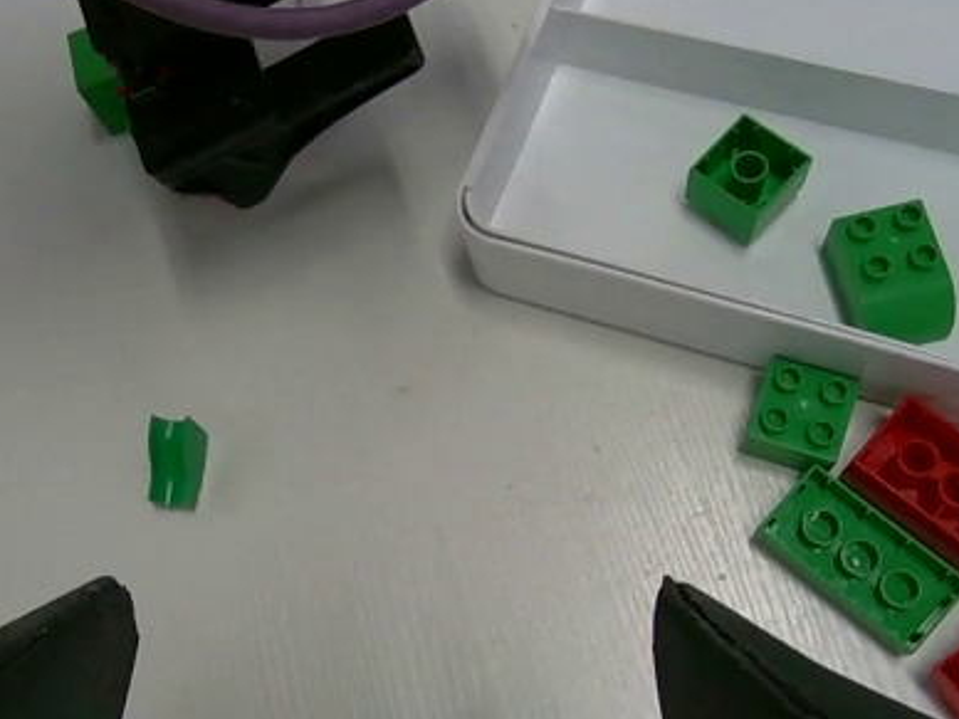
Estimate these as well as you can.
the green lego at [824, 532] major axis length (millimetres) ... 63
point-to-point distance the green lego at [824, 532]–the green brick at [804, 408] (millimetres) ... 43
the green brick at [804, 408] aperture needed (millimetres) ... 31
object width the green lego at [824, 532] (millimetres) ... 34
